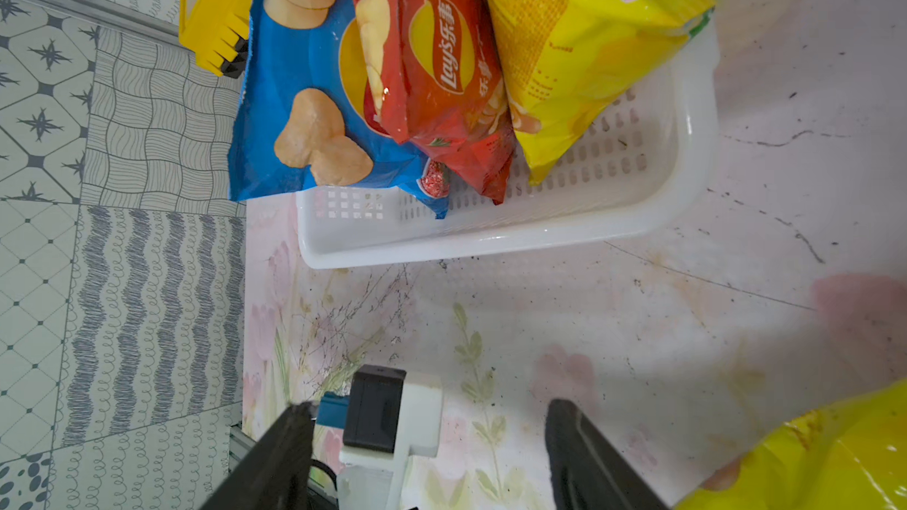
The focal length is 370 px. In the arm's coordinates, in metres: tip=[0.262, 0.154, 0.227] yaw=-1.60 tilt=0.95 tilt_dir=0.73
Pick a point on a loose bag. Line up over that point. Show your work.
Loose bag: pixel (846, 472)
Where the gripper would land: (649, 335)
Offset right in the image ~ 0.080 m
Offset up in the image ~ -0.035 m
Image right, in the arm's axes = (cos(yaw), sin(yaw)) = (cos(-1.60), sin(-1.60)) = (-0.029, -1.000)
Image up, in the arm's axes = (-sin(yaw), cos(yaw)) = (1.000, -0.029)
Move = offset right * image right + offset up * image up = 0.080 * (-0.029, -1.000) + (-0.035) * (1.000, -0.029) = (-0.037, -0.079) m
New position = tip + move = (0.262, 0.154) + (-0.037, -0.079) = (0.225, 0.075) m
Length of the move = sqrt((-0.037)**2 + (-0.079)**2) = 0.087 m
Lined up before the move (within 0.02 m)? 0.087 >= 0.02, so no
